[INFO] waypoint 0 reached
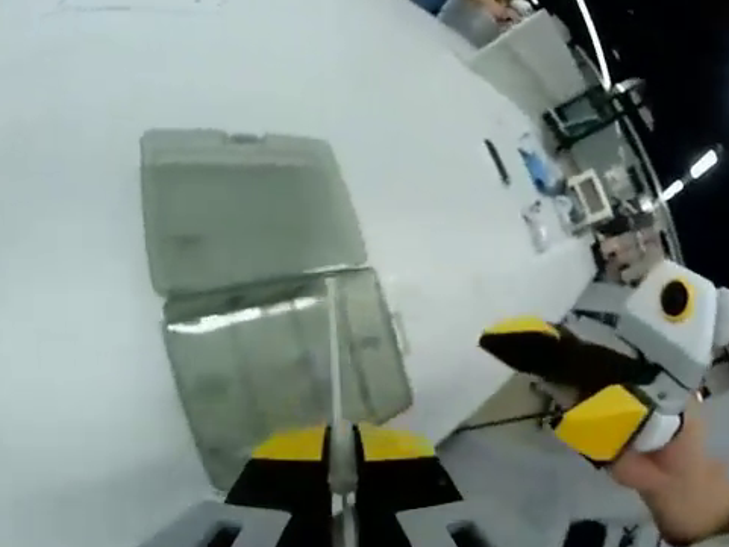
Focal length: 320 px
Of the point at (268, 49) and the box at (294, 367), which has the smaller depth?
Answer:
The box at (294, 367)
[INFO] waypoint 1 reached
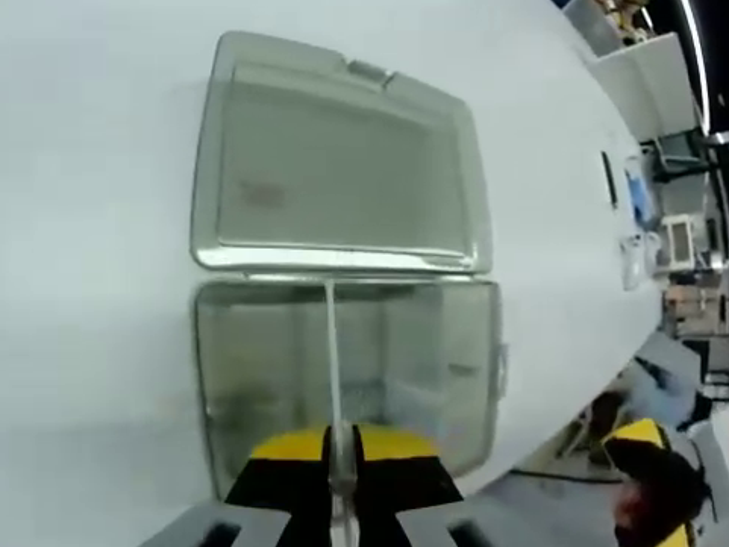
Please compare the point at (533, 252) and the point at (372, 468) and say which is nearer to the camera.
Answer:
The point at (372, 468)
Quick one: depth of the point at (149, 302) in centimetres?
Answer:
12.7 centimeters
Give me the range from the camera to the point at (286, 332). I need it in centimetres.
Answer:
16.2 centimeters
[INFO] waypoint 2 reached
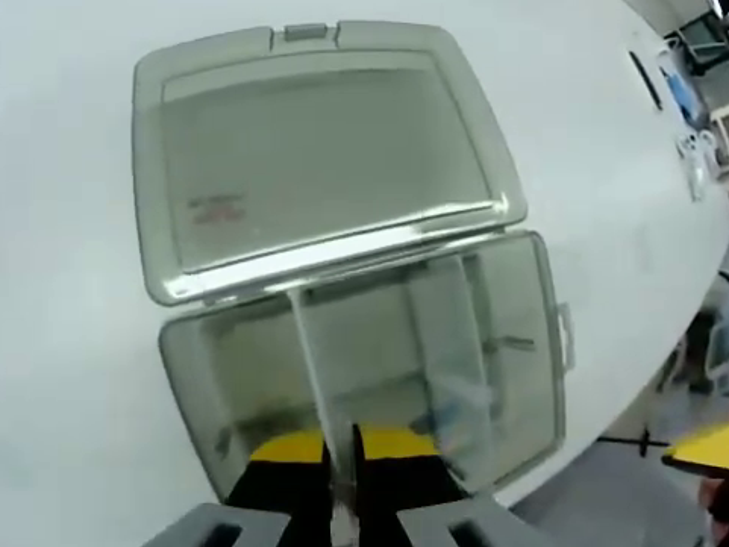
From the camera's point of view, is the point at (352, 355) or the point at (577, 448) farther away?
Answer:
The point at (577, 448)
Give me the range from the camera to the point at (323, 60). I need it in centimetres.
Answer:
13.7 centimeters
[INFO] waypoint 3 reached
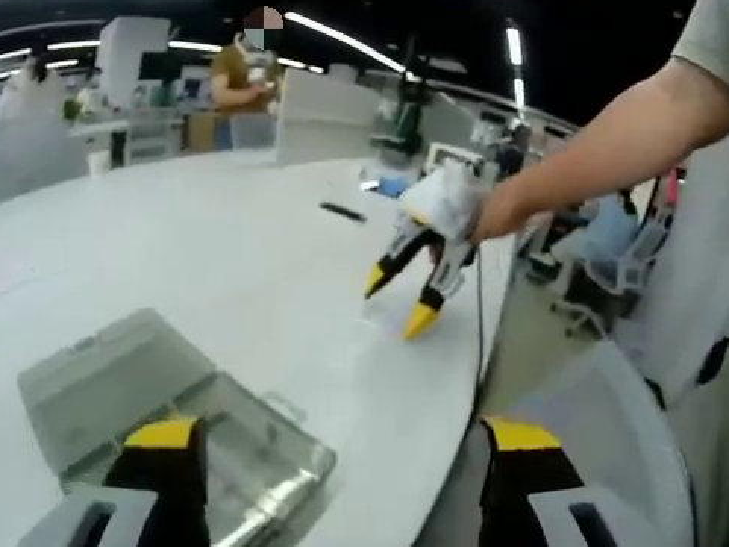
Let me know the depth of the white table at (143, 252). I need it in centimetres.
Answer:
42.1 centimeters
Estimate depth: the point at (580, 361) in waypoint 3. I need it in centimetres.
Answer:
20.6 centimeters
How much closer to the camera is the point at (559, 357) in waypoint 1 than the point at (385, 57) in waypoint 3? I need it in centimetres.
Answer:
418.8 centimeters
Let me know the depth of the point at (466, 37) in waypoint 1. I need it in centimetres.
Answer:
27.9 centimeters
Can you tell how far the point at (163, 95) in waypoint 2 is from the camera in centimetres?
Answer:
10.7 centimeters
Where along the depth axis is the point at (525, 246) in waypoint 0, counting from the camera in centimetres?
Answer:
62.7 centimeters
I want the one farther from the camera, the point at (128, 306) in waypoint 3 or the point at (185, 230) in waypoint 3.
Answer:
The point at (185, 230) in waypoint 3
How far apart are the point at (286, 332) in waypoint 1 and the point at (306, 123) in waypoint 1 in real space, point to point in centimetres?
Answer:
11.1 centimeters
